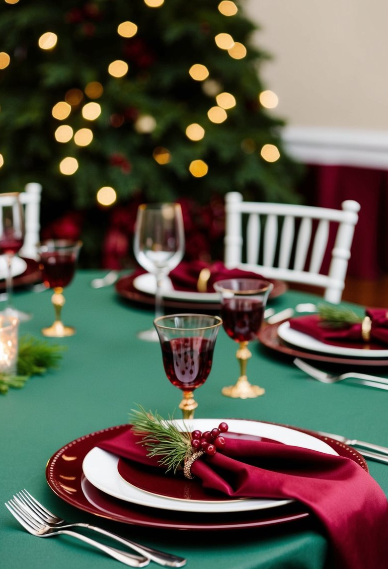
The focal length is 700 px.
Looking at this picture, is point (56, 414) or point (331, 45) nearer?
point (56, 414)

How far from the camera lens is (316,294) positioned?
3887 mm

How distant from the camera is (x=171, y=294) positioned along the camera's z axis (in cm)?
136

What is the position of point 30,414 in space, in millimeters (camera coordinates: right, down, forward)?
(-207, 164, 884)

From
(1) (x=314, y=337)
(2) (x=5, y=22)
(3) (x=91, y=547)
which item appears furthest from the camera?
(2) (x=5, y=22)

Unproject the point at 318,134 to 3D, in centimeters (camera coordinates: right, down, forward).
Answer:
(73, -87, 406)

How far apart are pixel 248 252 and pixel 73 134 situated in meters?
1.33

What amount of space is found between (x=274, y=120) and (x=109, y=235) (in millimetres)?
967

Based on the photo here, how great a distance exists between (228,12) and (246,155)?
643 millimetres

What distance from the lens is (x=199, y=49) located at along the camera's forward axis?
120 inches

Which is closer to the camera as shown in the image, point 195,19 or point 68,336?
point 68,336

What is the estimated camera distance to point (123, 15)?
9.90 ft

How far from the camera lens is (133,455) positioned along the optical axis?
675 millimetres

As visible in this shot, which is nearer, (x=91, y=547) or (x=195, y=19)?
(x=91, y=547)

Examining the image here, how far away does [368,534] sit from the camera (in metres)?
0.62

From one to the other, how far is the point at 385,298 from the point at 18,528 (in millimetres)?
3324

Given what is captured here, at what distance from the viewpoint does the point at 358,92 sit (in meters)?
4.28

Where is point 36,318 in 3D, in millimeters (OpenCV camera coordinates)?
(-300, 65, 1328)

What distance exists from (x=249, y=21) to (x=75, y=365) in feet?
8.18

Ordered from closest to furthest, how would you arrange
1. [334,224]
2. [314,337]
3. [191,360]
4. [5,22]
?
[191,360] < [314,337] < [5,22] < [334,224]

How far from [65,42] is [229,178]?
0.93 meters

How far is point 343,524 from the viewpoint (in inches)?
23.6

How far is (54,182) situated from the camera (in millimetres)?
3087
